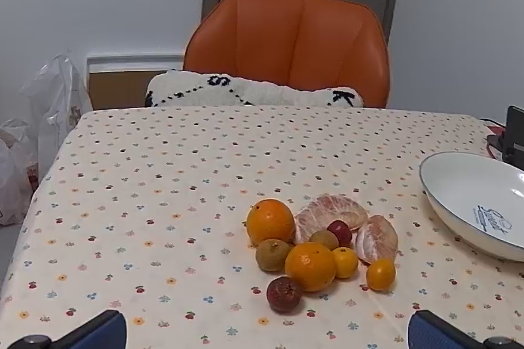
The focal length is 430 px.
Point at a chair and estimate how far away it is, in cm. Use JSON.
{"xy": [288, 50], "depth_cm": 98.5}
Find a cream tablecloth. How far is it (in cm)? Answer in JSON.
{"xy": [170, 196], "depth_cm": 42.8}
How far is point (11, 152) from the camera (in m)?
1.388
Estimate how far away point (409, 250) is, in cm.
39.6
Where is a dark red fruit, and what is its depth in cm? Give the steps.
Location: (284, 294)
Edges: (268, 284), (297, 306)
Apparent span = √((297 − 268)² + (306 − 284)²) = 36 px
Actual span ≈ 2.7 cm
Distance from the camera = focal length × actual span ÷ apparent span = 430 × 2.7 ÷ 36 = 32.2 cm
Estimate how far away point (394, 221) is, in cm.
43.2
